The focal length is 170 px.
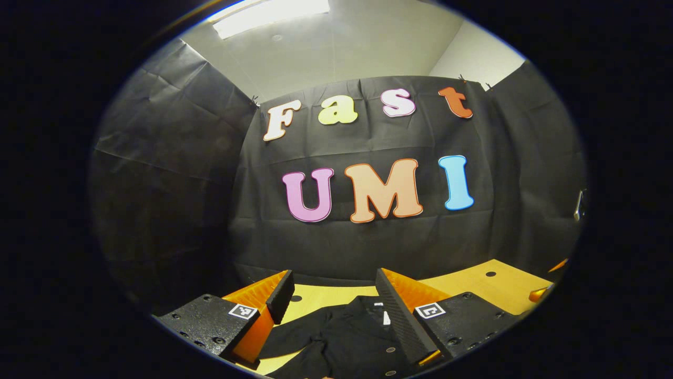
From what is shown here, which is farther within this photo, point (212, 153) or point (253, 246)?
point (253, 246)

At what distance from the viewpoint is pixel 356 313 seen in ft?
1.241

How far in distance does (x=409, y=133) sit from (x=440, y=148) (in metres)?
0.172

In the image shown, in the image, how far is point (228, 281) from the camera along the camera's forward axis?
73.1 cm

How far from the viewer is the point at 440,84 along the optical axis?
65.6 cm

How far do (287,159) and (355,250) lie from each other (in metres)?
0.652

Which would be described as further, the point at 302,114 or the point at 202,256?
the point at 302,114

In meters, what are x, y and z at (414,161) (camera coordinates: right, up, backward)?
(0.348, 0.152, -0.673)

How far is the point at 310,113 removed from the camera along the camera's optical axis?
0.903m

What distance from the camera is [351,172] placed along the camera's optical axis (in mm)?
756

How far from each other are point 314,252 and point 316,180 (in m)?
0.404

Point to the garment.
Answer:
(342, 337)

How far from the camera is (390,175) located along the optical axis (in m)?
0.700

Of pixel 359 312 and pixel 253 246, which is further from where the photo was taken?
pixel 253 246

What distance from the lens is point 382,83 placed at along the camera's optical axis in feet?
2.586

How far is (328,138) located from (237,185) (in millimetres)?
651

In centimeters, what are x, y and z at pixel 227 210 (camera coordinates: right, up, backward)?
(-65.9, -13.2, -84.4)

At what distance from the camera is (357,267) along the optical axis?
2.304ft
